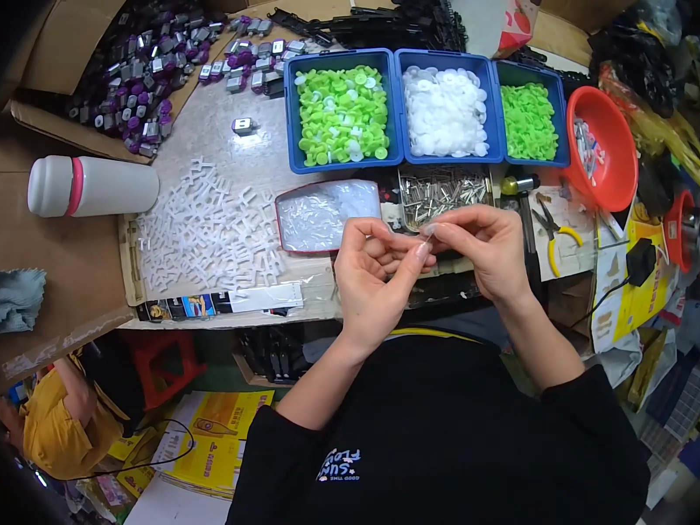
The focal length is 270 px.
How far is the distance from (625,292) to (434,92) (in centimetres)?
52.8

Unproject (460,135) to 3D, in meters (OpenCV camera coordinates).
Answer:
(0.124, -0.146, 0.262)

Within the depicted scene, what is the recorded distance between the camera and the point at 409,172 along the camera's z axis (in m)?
0.298

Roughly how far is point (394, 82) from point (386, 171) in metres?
0.111

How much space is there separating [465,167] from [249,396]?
1.248 meters

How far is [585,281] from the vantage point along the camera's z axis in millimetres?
401

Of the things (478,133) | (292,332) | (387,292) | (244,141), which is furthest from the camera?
(292,332)

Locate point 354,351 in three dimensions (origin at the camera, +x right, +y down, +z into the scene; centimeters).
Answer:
(0.3, 8.0, 23.4)

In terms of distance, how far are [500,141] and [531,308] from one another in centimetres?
19.3

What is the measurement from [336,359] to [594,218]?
0.456 metres

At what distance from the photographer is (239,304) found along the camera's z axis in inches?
13.20

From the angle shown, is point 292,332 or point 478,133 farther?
point 292,332

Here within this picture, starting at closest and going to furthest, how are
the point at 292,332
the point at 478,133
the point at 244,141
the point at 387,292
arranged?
1. the point at 387,292
2. the point at 478,133
3. the point at 244,141
4. the point at 292,332

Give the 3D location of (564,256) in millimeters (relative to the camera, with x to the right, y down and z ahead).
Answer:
(337, -8, 325)

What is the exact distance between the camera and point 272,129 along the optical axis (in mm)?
307

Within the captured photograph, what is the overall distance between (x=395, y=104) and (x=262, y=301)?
11.19 inches

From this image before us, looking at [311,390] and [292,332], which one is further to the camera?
[292,332]

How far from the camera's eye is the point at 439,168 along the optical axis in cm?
29.7

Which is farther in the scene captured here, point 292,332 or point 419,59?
point 292,332

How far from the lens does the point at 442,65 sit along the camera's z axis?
24.2 centimetres

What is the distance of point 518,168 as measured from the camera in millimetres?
305

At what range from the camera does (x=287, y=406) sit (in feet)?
0.934

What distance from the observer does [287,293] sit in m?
0.332
